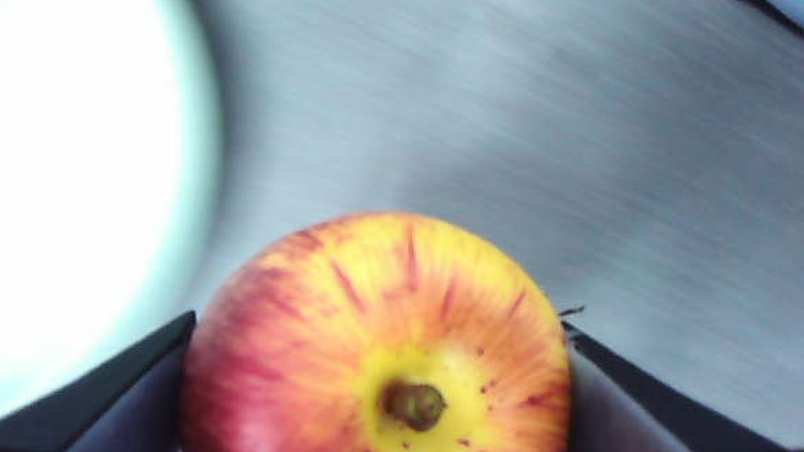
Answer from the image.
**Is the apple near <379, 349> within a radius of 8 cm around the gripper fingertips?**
yes

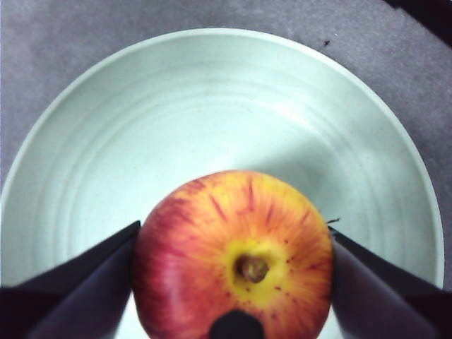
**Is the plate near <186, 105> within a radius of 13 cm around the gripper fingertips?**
yes

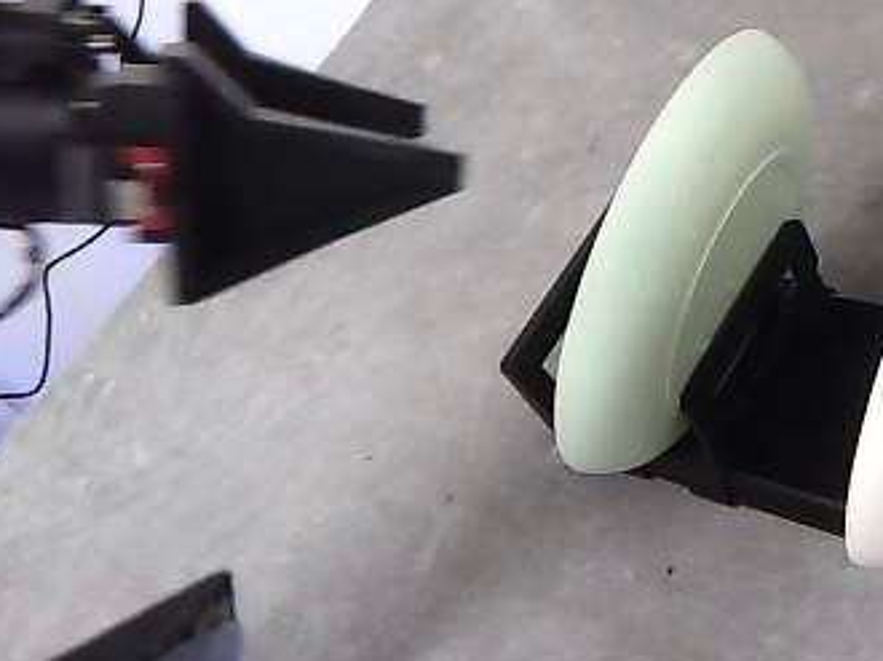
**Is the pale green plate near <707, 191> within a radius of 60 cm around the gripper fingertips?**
yes

